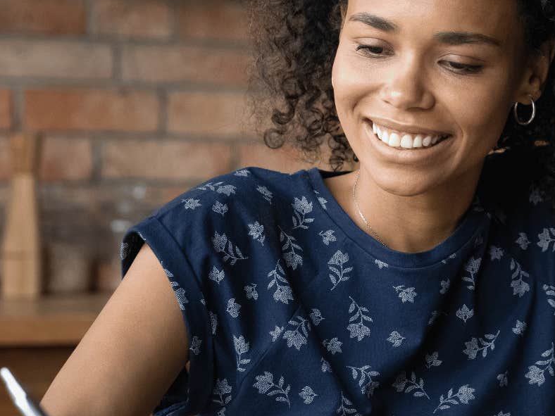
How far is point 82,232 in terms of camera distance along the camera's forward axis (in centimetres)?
276

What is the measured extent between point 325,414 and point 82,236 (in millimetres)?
1448

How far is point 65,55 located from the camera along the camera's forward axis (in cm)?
278

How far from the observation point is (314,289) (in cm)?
143

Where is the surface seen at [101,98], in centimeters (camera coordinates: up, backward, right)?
(21, -280, -33)

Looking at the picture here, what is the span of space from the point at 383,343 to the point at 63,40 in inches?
60.0

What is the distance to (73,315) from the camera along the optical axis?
7.28ft

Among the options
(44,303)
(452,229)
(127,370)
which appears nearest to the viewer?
(127,370)

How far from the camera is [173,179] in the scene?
2848 millimetres

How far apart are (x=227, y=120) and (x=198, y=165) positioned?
11 centimetres

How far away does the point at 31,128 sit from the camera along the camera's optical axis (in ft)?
9.07

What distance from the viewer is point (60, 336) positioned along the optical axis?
7.22ft

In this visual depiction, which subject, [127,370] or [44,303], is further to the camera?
[44,303]

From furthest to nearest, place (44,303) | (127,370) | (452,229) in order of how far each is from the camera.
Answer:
(44,303) → (452,229) → (127,370)

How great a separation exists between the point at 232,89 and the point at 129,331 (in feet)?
5.29

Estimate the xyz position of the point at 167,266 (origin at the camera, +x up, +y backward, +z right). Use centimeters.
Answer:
(-5, -135, -10)

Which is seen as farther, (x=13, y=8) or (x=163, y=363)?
(x=13, y=8)

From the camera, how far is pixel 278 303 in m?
1.40

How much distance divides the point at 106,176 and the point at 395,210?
1411 mm

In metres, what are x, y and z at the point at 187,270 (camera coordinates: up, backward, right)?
(-0.06, -1.36, -0.08)

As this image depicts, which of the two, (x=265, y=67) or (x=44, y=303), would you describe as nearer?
(x=265, y=67)

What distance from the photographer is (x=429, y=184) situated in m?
1.40

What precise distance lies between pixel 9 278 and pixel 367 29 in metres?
1.38
